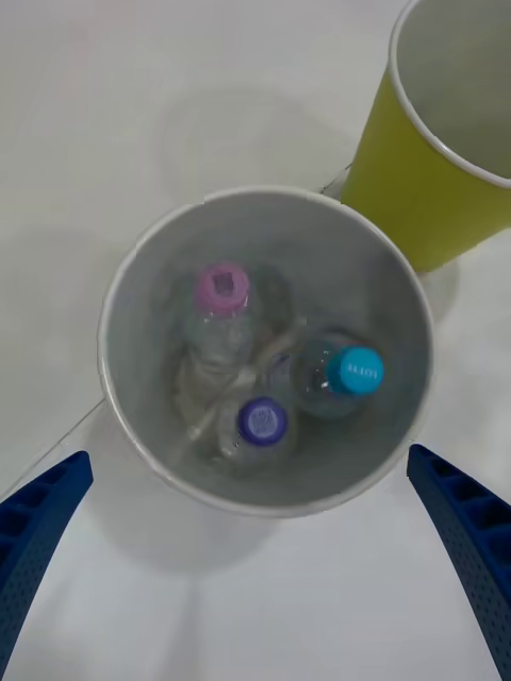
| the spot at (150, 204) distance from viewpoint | 20.5 in |
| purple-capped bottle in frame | Y |
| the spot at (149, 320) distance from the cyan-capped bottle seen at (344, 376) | 6.7 in |
